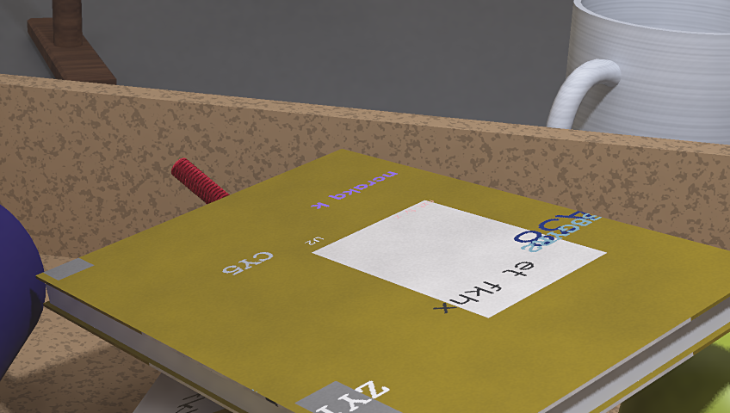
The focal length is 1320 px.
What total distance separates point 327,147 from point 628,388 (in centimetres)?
22.7

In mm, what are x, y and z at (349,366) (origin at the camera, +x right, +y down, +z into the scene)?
(-4, 38, 315)

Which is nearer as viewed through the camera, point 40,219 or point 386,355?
point 386,355

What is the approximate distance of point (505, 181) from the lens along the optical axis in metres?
0.501

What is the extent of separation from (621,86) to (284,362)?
25.5cm

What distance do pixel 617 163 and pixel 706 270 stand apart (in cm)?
16.0

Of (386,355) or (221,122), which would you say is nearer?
(386,355)

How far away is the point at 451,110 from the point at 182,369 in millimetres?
466

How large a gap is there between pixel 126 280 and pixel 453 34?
0.621m

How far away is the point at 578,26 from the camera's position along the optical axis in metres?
0.546

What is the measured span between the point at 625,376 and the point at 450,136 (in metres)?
0.207

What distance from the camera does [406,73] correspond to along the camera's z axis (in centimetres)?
86.2

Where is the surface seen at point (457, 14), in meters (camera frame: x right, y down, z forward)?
(0.073, -0.152, 1.040)

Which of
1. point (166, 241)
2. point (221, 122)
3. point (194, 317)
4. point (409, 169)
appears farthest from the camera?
point (221, 122)

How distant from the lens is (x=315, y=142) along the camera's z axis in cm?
51.0

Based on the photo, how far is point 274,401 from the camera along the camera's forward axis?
30.6 cm

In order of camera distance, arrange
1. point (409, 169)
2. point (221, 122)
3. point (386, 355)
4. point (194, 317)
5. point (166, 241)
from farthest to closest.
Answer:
point (221, 122), point (409, 169), point (166, 241), point (194, 317), point (386, 355)

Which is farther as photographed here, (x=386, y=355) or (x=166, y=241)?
(x=166, y=241)

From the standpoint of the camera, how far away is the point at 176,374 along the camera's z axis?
0.345m

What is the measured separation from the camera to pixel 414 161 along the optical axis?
0.505m

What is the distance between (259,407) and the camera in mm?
316

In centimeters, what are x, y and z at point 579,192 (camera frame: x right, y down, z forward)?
(8.1, -0.5, 49.7)

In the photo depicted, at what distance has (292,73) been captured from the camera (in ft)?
2.785
